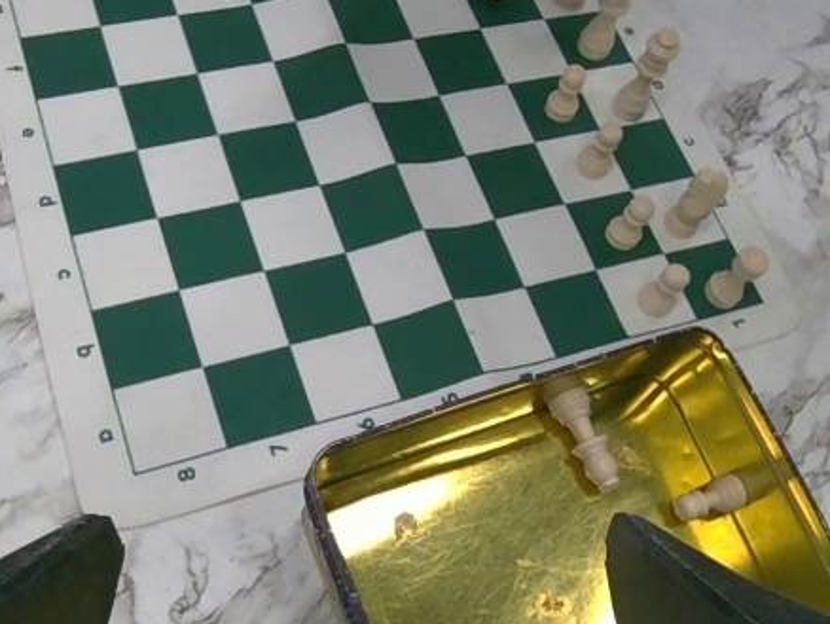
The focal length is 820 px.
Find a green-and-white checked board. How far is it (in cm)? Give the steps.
Position in the image: (311, 211)
Edge pixels: (24, 250), (676, 94)
Size in pixels = √((676 - 24)² + (250 - 94)²) = 670 px
Physical size ≈ 32.8 cm
Depth = focal length × physical size / size in pixels = 820 × 32.8 / 670 = 40.1 cm
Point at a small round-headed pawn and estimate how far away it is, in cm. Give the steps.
Position in the image: (624, 234)
Edge pixels: (613, 247), (649, 199)
Size in pixels = √((649 - 613)² + (247 - 199)²) = 60 px
Physical size ≈ 2.7 cm
Depth = focal length × physical size / size in pixels = 820 × 2.7 / 60 = 36.9 cm
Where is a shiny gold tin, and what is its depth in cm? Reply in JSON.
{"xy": [455, 509], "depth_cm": 32.8}
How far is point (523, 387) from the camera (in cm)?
30.4
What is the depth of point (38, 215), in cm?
35.0
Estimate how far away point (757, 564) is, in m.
0.332
